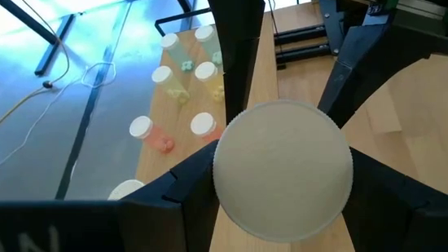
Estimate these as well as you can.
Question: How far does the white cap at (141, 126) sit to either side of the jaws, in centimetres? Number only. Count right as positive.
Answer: -14.6

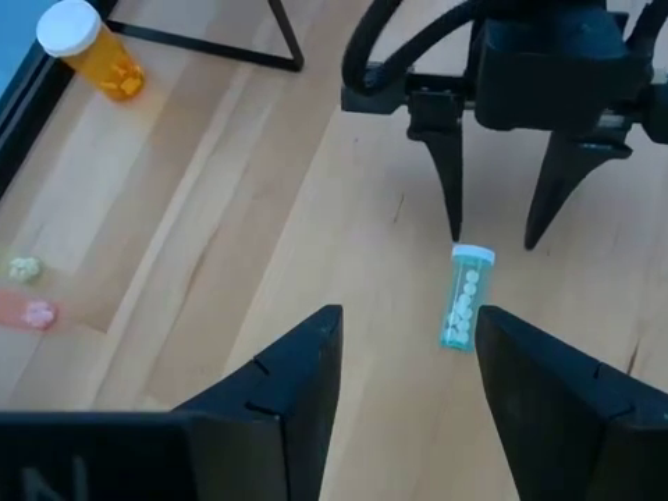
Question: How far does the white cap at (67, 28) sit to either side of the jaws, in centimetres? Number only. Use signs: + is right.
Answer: -22.0

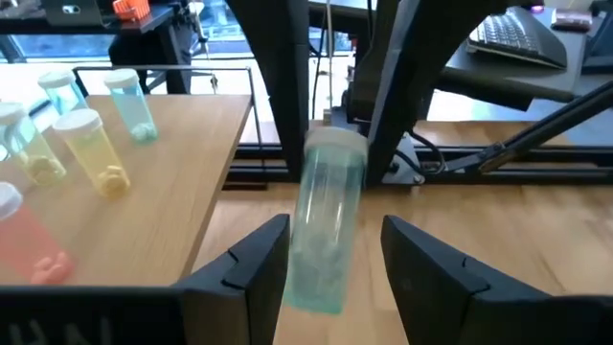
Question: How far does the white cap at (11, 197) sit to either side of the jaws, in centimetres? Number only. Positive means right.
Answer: -15.3

